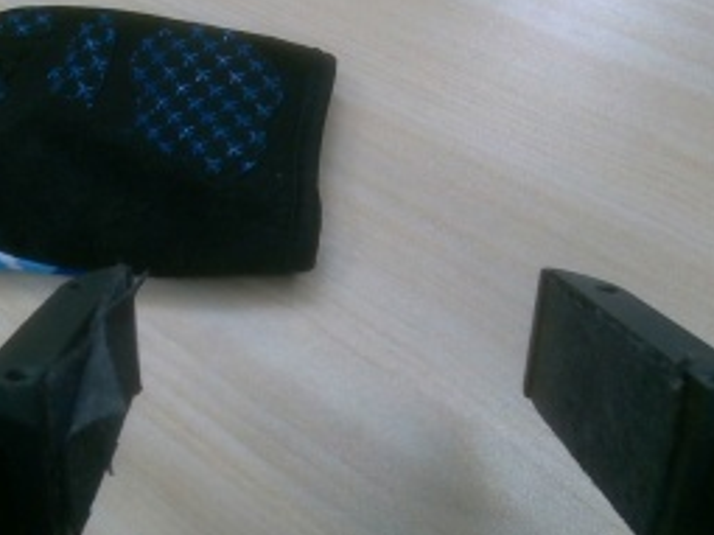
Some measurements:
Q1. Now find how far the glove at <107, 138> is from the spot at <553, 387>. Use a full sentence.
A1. The direct distance between the spot at <553, 387> and the glove at <107, 138> works out to 4.6 in.

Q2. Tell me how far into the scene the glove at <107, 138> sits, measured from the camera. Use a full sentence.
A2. The z-distance from the camera to the glove at <107, 138> is 5.8 in.

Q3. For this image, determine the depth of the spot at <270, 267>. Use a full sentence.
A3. The camera's distance to the spot at <270, 267> comes out to 5.5 in.

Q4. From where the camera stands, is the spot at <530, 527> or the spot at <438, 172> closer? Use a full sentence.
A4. Checking the spot at <530, 527> against the spot at <438, 172>, the one with less depth is the spot at <530, 527>.

